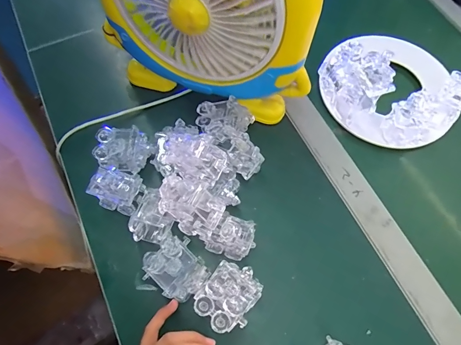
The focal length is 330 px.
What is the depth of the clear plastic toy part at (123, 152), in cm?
39.5
